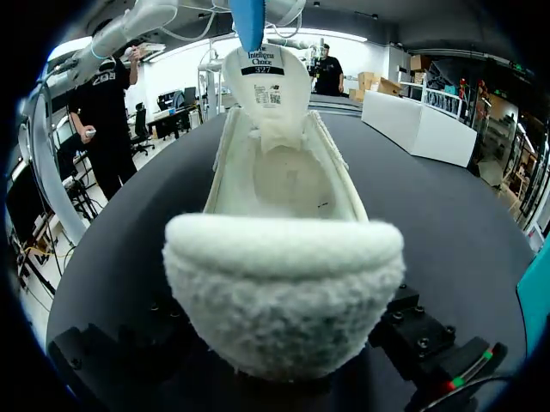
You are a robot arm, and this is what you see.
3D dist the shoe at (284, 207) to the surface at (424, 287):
16.0 cm
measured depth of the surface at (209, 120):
67.7 cm
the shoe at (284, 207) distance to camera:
17.4 cm
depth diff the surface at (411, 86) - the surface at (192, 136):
240.4 cm
